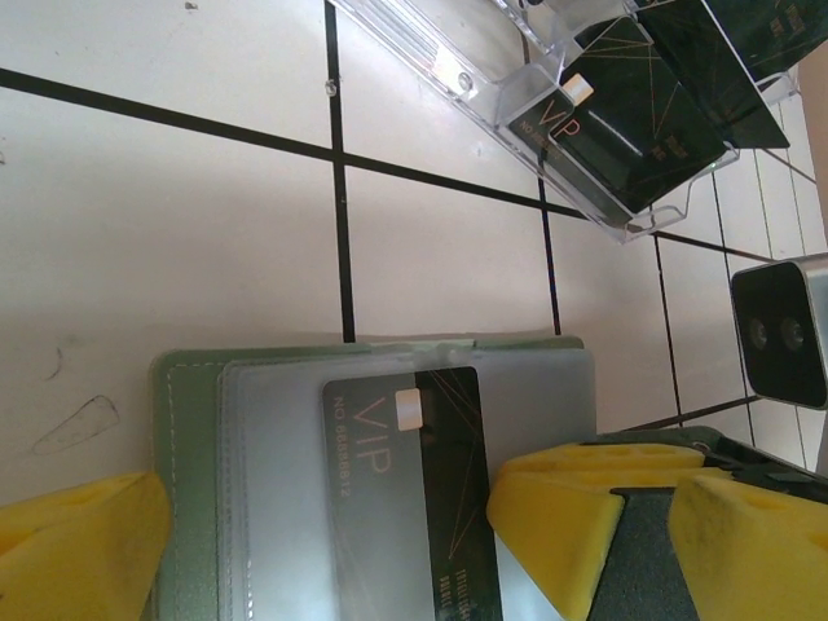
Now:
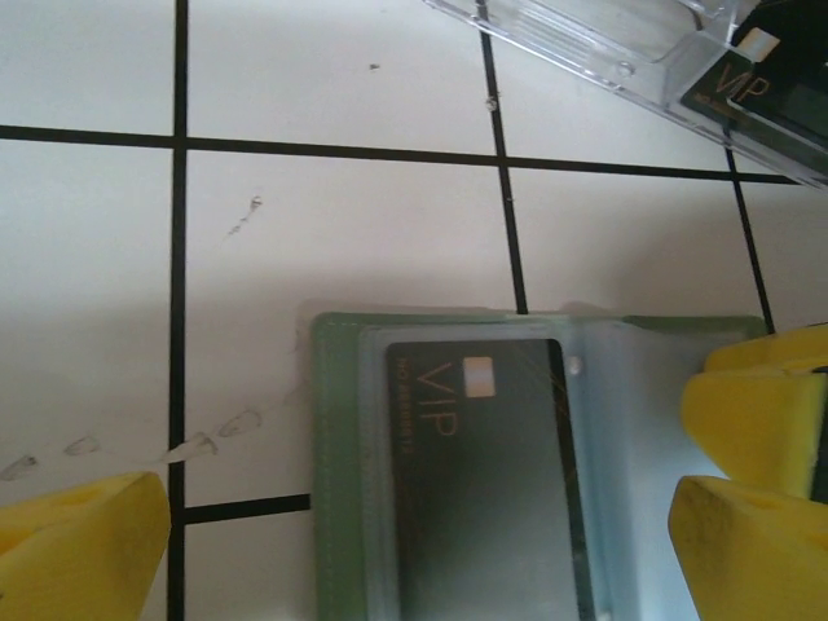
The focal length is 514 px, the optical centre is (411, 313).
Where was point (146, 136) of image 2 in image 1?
out of view
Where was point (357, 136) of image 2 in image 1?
[163, 94]
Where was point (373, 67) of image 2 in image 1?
[189, 7]
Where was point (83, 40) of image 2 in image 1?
out of view
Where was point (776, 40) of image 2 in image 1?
[591, 89]
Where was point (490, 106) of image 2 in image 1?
[330, 91]
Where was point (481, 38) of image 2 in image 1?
[325, 7]
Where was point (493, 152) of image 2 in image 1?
[329, 144]
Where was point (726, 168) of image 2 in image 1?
[537, 197]
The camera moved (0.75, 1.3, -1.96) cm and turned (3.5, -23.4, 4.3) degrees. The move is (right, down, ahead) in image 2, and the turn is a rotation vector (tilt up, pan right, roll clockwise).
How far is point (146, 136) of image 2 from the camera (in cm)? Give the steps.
In image 1: out of view, so can't triangulate
Depth ≈ 14.1 cm
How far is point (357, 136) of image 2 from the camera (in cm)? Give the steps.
In image 1: (163, 94)
Lens distortion: small
Corrected for the turn = (163, 94) rotated by (-3.5, 23.4, -4.3) degrees = (380, 160)
Shift in y = 160 − 136 = 24 px
Pixels from centre = 160 − 313 = -153 px
Depth = (focal length × move down − pixels from centre × move ahead) / shift = (514 × 1.3 − (-153) × (-1.96)) / 24 = (668.2 − 299.88) / 24 = 368.32 / 24 = 15.3 cm
